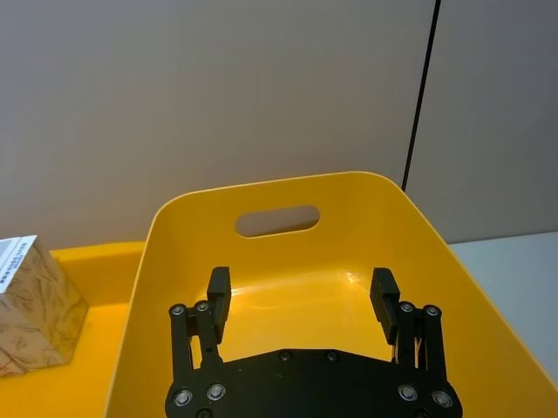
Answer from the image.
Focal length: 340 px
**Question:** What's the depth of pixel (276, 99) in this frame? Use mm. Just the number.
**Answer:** 272

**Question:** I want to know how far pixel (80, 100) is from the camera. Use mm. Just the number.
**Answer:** 258

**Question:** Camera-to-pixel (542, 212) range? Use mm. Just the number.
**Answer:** 373

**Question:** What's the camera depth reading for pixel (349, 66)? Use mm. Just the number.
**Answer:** 262

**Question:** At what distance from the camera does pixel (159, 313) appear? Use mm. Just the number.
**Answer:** 243

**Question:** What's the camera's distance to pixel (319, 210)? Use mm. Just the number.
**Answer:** 323

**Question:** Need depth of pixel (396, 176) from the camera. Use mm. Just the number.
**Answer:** 328

